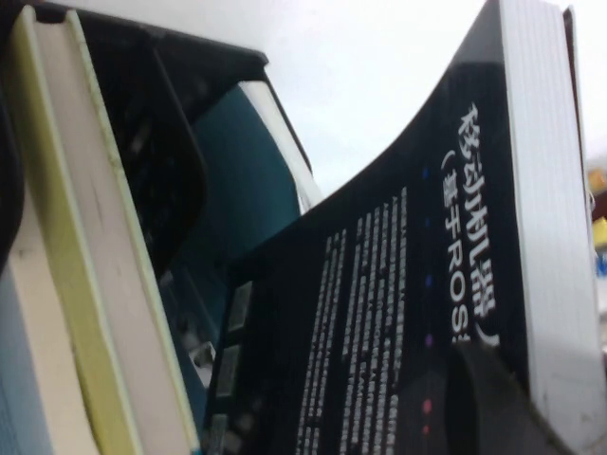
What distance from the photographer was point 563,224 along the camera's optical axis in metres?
0.12

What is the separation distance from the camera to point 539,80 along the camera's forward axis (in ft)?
0.44

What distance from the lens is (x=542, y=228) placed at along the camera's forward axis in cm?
12.1

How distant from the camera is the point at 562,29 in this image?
13.8 centimetres

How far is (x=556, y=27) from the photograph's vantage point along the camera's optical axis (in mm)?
137

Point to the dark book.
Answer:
(417, 314)

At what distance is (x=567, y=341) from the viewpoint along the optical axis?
0.11 meters

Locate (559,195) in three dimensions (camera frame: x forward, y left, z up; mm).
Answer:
(124, -56, 8)

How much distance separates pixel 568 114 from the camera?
5.16 inches

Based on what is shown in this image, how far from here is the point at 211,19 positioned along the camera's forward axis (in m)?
0.33

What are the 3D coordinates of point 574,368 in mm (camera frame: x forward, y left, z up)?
(108, -51, -25)
